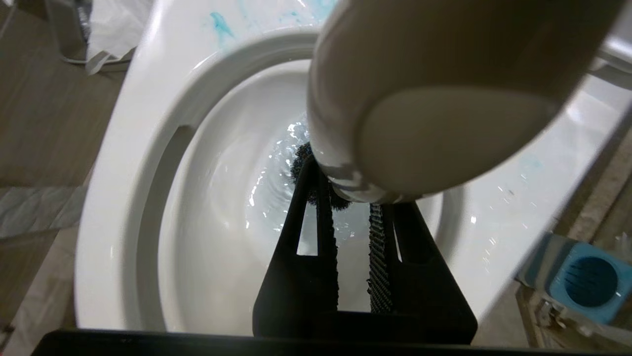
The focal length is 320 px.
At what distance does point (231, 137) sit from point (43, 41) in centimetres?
38.7

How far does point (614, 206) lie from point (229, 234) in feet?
2.306

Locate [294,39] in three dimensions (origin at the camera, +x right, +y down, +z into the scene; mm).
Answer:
(-21, -119, 279)

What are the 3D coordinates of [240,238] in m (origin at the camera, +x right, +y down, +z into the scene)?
(-0.102, 0.083, 0.420)

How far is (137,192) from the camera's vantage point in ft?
0.939

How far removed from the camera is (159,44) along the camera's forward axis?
0.905 feet

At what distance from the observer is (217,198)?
40.0 cm

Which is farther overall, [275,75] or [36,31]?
[36,31]

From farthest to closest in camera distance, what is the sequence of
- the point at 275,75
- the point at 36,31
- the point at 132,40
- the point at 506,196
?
1. the point at 36,31
2. the point at 132,40
3. the point at 275,75
4. the point at 506,196

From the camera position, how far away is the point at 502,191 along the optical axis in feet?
0.858

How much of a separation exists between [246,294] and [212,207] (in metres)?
0.120

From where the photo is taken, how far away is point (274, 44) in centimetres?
28.5

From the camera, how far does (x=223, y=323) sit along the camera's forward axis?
15.16 inches

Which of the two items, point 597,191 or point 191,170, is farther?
point 597,191

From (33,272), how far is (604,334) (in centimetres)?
113.0

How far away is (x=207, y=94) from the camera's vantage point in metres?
0.308

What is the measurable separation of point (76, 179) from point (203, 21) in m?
0.629

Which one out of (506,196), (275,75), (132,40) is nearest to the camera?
(506,196)

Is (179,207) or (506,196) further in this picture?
(179,207)

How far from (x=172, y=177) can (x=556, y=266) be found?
1.909 ft

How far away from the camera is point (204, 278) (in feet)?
1.255

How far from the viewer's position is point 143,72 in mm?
278

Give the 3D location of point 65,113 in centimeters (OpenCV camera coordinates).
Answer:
(-47.6, -11.5, 59.7)
